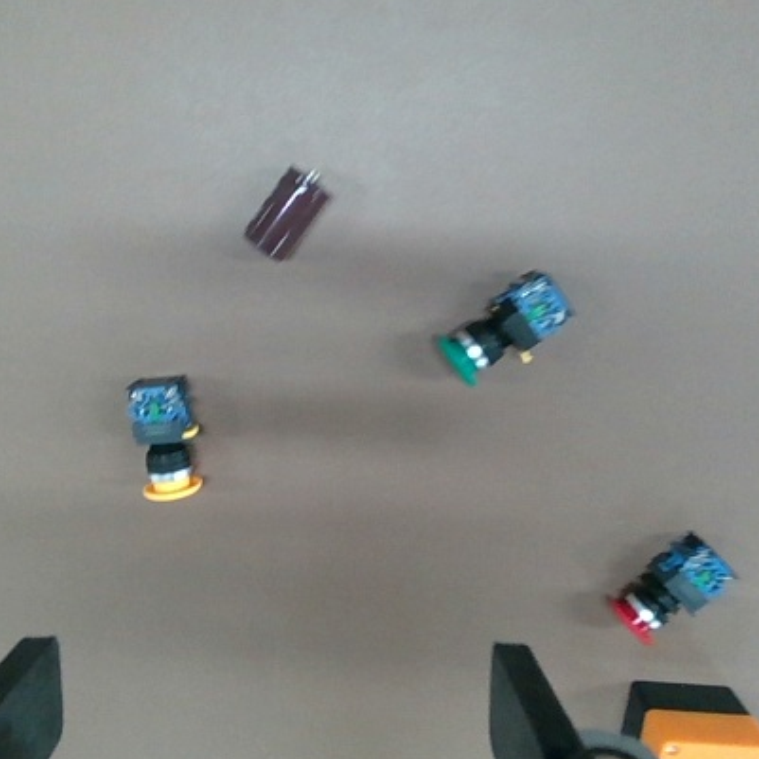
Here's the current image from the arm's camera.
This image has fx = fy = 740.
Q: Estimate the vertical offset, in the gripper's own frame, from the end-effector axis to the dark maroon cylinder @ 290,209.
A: Jog 135 mm up.
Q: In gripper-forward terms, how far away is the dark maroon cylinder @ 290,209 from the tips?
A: I'd say 289 mm.
